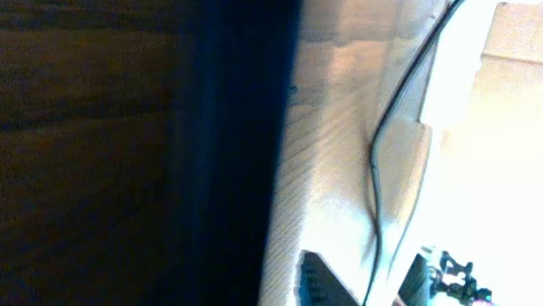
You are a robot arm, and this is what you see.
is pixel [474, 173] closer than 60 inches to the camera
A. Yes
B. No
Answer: A
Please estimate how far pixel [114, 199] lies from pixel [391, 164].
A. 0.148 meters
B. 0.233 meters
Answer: B
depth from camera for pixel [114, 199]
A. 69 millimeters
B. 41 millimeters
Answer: A
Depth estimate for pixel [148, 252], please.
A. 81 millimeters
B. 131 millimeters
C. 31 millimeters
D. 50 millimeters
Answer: A
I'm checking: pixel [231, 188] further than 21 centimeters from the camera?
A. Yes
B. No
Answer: B
